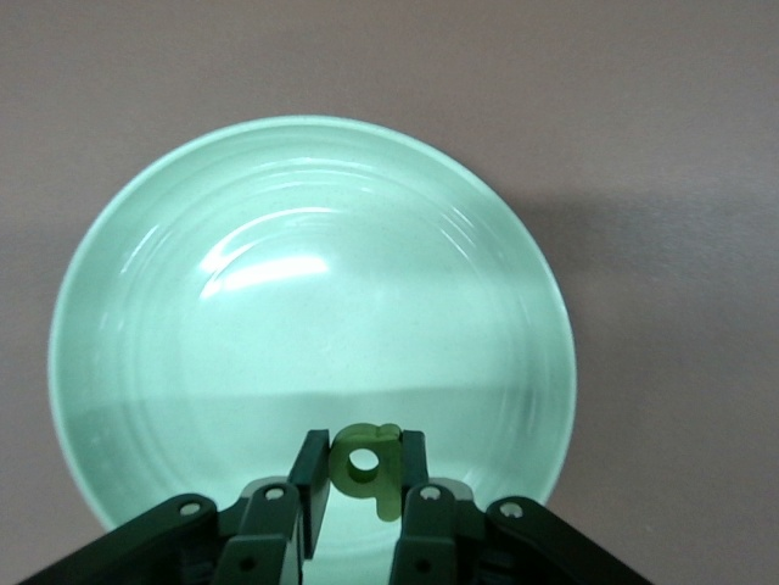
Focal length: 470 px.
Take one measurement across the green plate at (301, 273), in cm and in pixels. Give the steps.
Physical span: about 18.9 cm
Opposite edges: (53, 329), (562, 301)
Span in pixels = sqrt((562 - 53)^2 + (329 - 301)^2) = 510 px
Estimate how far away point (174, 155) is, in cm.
16.7
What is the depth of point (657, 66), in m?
0.18
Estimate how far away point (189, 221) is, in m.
0.19
